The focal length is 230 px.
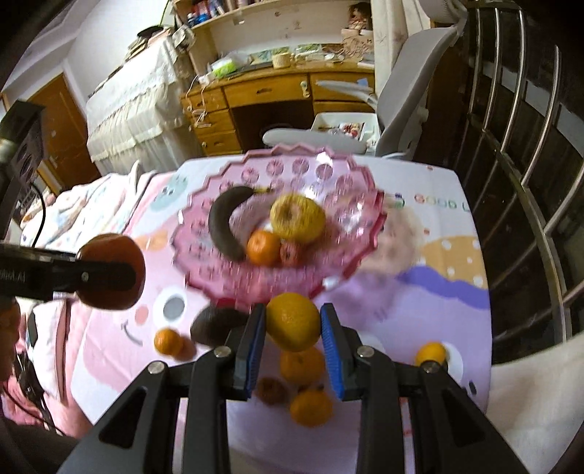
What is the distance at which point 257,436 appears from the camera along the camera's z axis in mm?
179

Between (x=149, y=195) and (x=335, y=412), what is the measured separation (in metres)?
0.90

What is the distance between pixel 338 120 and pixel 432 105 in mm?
397

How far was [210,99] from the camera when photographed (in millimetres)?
1020

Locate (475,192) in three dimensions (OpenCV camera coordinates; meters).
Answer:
(0.498, -0.160, 0.444)

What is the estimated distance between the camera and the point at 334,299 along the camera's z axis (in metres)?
0.26

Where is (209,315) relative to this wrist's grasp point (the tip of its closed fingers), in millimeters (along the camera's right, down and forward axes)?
(-89, 31, 86)

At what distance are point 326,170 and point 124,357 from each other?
44.0 centimetres

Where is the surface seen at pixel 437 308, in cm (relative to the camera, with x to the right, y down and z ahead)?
(17.6, 7.0, 22.5)

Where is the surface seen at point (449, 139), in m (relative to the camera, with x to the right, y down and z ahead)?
(0.561, -0.401, 0.584)

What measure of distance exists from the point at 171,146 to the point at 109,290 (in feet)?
5.13

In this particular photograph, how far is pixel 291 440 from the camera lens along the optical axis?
0.567ft

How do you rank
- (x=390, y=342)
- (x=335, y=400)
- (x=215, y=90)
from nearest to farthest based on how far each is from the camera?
(x=335, y=400) → (x=390, y=342) → (x=215, y=90)

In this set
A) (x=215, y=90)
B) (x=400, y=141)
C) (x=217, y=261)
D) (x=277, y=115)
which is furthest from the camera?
(x=277, y=115)

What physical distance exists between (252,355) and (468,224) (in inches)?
14.62

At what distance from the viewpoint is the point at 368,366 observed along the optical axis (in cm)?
6.9

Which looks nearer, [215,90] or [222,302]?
[222,302]

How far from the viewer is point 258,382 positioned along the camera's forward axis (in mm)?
197

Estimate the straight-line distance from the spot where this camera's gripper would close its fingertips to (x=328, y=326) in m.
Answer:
0.04

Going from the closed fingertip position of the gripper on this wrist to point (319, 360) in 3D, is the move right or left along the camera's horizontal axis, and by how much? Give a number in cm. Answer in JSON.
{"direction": "right", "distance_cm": 2.5}

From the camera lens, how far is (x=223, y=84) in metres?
0.93

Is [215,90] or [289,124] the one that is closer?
[215,90]

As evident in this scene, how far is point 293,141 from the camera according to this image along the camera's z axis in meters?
0.44

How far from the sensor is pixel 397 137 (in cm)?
44.3

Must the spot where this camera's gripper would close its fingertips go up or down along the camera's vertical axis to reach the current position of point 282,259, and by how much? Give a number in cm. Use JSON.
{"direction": "up", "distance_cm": 2.6}

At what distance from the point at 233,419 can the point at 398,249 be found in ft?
0.97

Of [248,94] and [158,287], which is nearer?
[158,287]
